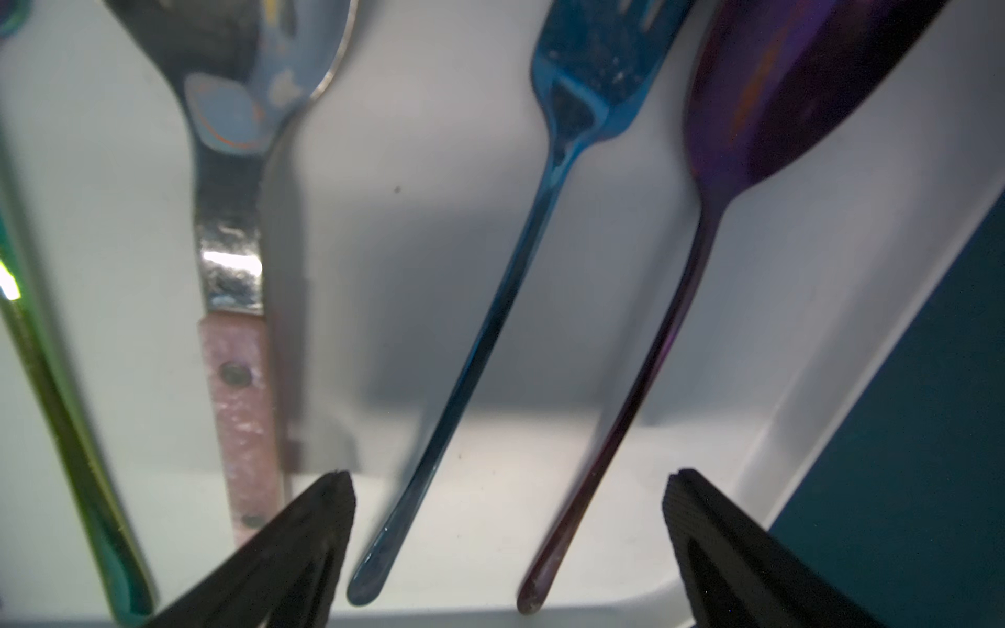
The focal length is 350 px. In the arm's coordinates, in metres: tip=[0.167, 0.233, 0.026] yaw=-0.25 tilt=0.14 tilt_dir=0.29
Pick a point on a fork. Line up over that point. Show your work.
Fork: pixel (605, 42)
Going straight down, the gripper lands at: (510, 456)
Gap right in the image: about 0.016 m
Gap up in the image: about 0.101 m
Image right, in the arm's axes = (cos(yaw), sin(yaw)) = (cos(-0.25), sin(-0.25)) = (0.969, -0.247)
Image up, in the arm's axes = (-sin(yaw), cos(yaw)) = (0.247, 0.969)
Move = gap right * image right + gap up * image up = 0.016 * (0.969, -0.247) + 0.101 * (0.247, 0.969) = (0.040, 0.094) m
Goal = tip + move = (0.167, 0.233) + (0.040, 0.094) = (0.207, 0.327) m
Distance to move = sqrt(0.040^2 + 0.094^2) = 0.102 m
Already lined up (within 0.02 m)? 0.102 >= 0.02, so no
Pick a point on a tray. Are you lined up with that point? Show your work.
Tray: pixel (403, 177)
Going straight down, the gripper lands at: (510, 456)
Gap right in the image: about -0.025 m
Gap up in the image: about 0.078 m
Image right, in the arm's axes = (cos(yaw), sin(yaw)) = (cos(-0.25), sin(-0.25)) = (0.969, -0.247)
Image up, in the arm's axes = (-sin(yaw), cos(yaw)) = (0.247, 0.969)
Move = gap right * image right + gap up * image up = -0.025 * (0.969, -0.247) + 0.078 * (0.247, 0.969) = (-0.005, 0.082) m
Goal = tip + move = (0.167, 0.233) + (-0.005, 0.082) = (0.162, 0.315) m
Distance to move = sqrt((-0.005)^2 + 0.082^2) = 0.082 m
Lined up (within 0.02 m)? 0.082 >= 0.02, so no
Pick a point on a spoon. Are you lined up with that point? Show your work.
Spoon: pixel (797, 59)
Going straight down, the gripper lands at: (510, 456)
Gap right in the image: about 0.051 m
Gap up in the image: about 0.098 m
Image right, in the arm's axes = (cos(yaw), sin(yaw)) = (cos(-0.25), sin(-0.25)) = (0.969, -0.247)
Image up, in the arm's axes = (-sin(yaw), cos(yaw)) = (0.247, 0.969)
Move = gap right * image right + gap up * image up = 0.051 * (0.969, -0.247) + 0.098 * (0.247, 0.969) = (0.074, 0.082) m
Goal = tip + move = (0.167, 0.233) + (0.074, 0.082) = (0.241, 0.315) m
Distance to move = sqrt(0.074^2 + 0.082^2) = 0.110 m
Lined up (within 0.02 m)? 0.110 >= 0.02, so no
